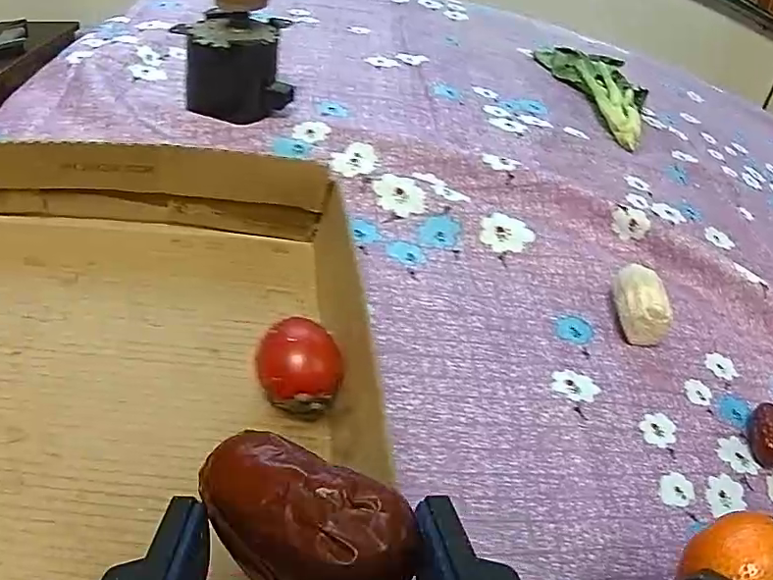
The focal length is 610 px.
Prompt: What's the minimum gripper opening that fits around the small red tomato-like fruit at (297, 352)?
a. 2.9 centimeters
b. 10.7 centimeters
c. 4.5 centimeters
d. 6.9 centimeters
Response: a.

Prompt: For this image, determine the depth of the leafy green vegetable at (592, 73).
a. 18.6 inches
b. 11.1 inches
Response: a.

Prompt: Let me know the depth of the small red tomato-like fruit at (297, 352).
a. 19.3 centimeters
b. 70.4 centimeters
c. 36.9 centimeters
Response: a.

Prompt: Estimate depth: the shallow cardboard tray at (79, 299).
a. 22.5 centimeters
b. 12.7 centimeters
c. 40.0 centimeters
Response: a.

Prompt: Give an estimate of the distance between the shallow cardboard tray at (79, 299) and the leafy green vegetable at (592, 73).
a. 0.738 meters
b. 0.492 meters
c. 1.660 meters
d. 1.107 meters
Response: b.

